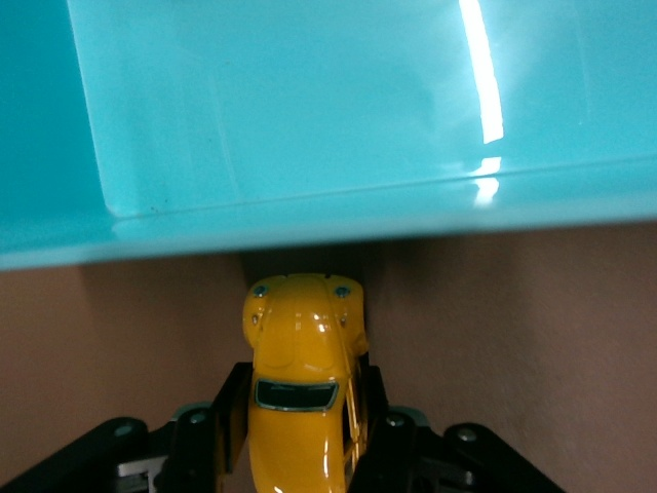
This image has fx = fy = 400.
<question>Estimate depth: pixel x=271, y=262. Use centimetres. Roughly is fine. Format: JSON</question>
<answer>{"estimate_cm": 19}</answer>
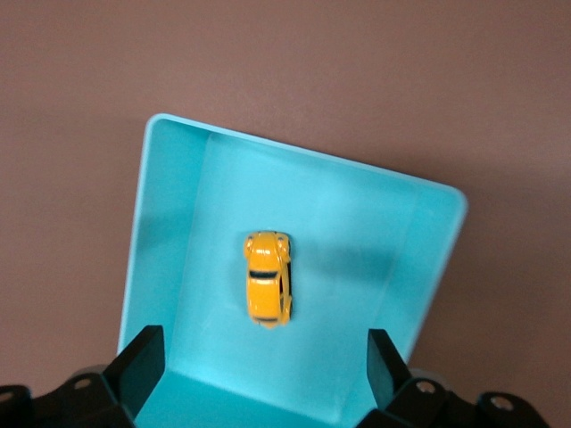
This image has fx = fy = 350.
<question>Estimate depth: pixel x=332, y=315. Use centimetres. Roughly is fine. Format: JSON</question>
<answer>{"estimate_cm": 38}</answer>
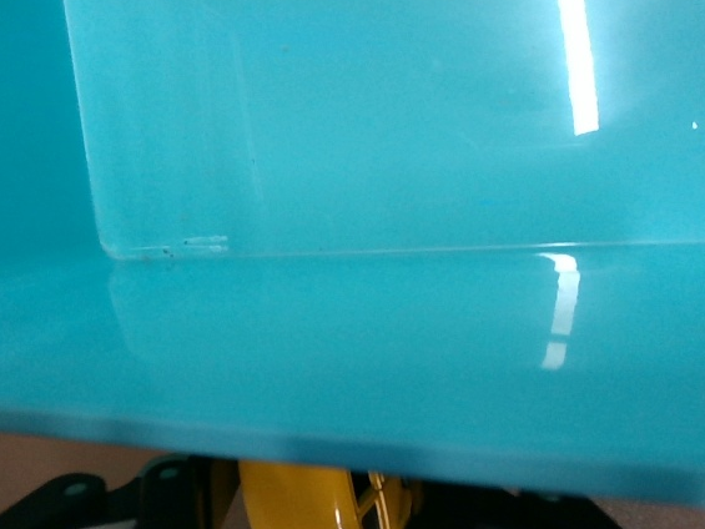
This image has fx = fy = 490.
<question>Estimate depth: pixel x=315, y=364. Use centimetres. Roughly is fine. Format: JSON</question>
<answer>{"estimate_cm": 8}</answer>
